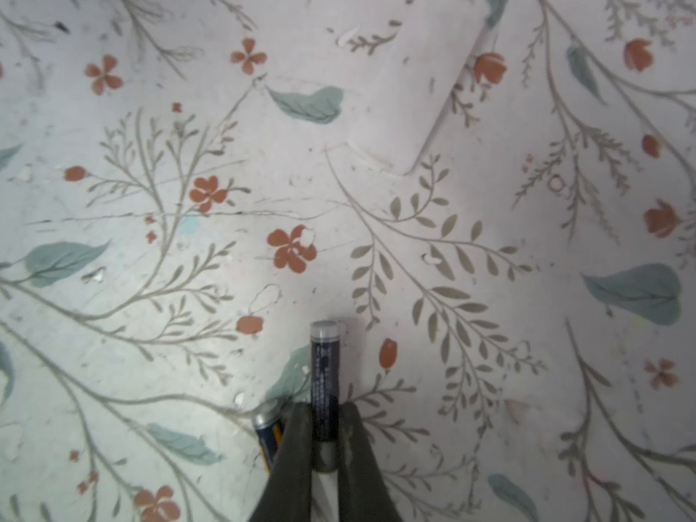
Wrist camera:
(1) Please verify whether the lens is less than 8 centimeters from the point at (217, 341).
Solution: No
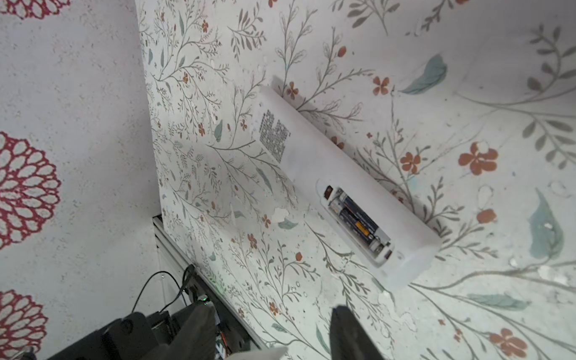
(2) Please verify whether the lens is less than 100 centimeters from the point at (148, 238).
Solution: Yes
